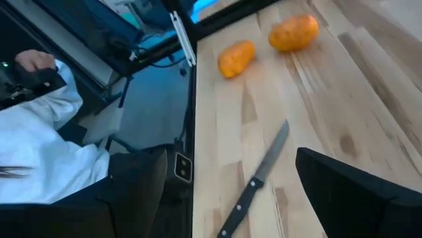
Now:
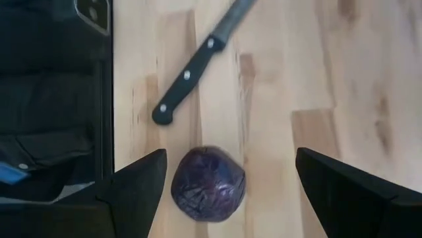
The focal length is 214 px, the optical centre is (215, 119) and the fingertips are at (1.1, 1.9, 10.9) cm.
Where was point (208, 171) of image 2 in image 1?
out of view
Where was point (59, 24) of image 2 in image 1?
[165, 181]
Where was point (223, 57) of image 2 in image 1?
[264, 192]
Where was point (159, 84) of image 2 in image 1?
[221, 215]
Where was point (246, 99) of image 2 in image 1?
[283, 223]
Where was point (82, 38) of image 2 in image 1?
[176, 186]
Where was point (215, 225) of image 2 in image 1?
out of view
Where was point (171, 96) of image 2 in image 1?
[229, 223]
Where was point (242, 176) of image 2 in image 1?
out of view
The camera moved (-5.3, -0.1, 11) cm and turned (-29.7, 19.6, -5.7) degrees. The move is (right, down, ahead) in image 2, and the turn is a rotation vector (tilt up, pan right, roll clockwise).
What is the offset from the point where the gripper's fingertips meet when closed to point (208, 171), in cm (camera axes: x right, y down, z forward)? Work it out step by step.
Same point in image 1: out of view, so can't triangulate
Estimated depth ≈ 17.2 cm
Right of the camera = (x - centre x) · depth / focal length = (208 - 215) · 17.2 / 214 = -0.6 cm
Down from the camera = (y - centre y) · depth / focal length = (171 - 119) · 17.2 / 214 = 4.2 cm
Offset = (right, down, depth) - fingertips = (-0.6, 4.2, 17.2) - (1.1, 1.9, 10.9) = (-1.7, 2.3, 6.3) cm
Between the fingers? no
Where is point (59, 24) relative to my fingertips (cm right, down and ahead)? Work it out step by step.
Same point in image 1: (165, 181)
Lens distortion: small
Without the rotation = (165, 181) rotated by (29.7, -19.6, 5.7) degrees = (76, 57)
Shift in y = 57 - 24 = 33 px
Pixels from centre = 57 - 119 = -62 px
Depth = (focal length · move down - pixels from centre · move ahead) / shift = (214 · (-0.1) - (-62) · 11) / 33 = (-21.4 - (-682)) / 33 = 660.6 / 33 = 20.0 cm
Right of the camera ≈ -14.9 cm
Down from the camera ≈ -9.0 cm
Offset = (right, down, depth) - fingertips = (-14.9, -9.0, 20.0) - (1.1, 1.9, 10.9) = (-16.0, -10.9, 9.1) cm
Between the fingers? no
